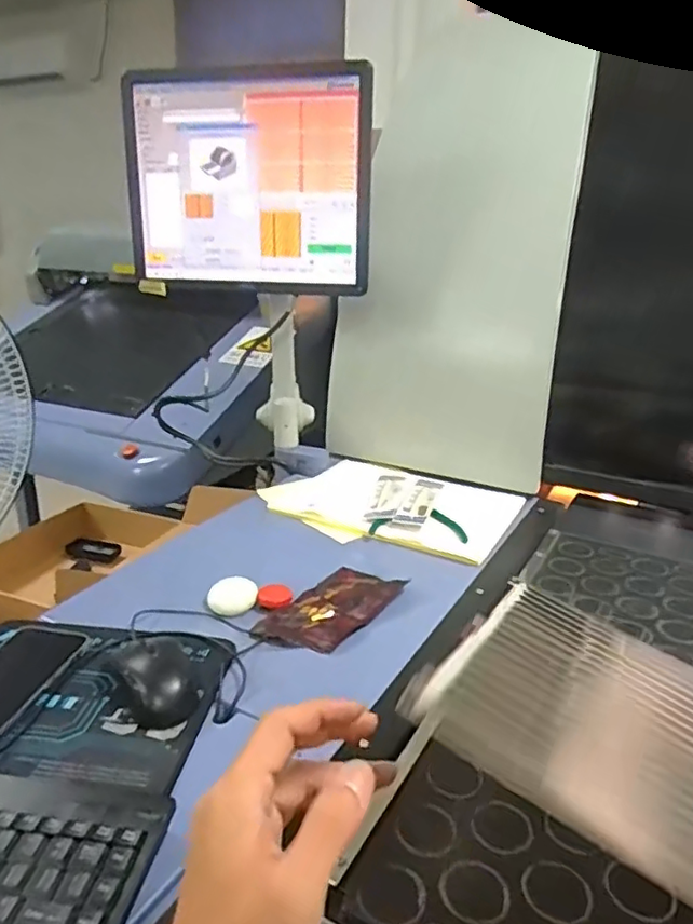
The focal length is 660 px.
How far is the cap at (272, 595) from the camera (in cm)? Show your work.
Endpoints: (256, 597), (293, 597)
True size ≈ 4.3 cm
Size in the image = 293 - 256 = 37 px
Distance from the camera = focal length * true size / size in the image = 660 * 4.3 / 37 = 76.7 cm
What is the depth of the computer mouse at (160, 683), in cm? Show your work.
Endpoints: (155, 636), (154, 730)
True size ≈ 8.1 cm
Size in the image = sqrt((155 - 154)^2 + (730 - 636)^2) = 94 px
Distance from the camera = focal length * true size / size in the image = 660 * 8.1 / 94 = 56.9 cm
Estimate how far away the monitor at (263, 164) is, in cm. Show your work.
Endpoints: (127, 177), (370, 177)
True size ≈ 36.2 cm
Size in the image = 370 - 127 = 243 px
Distance from the camera = focal length * true size / size in the image = 660 * 36.2 / 243 = 98.3 cm
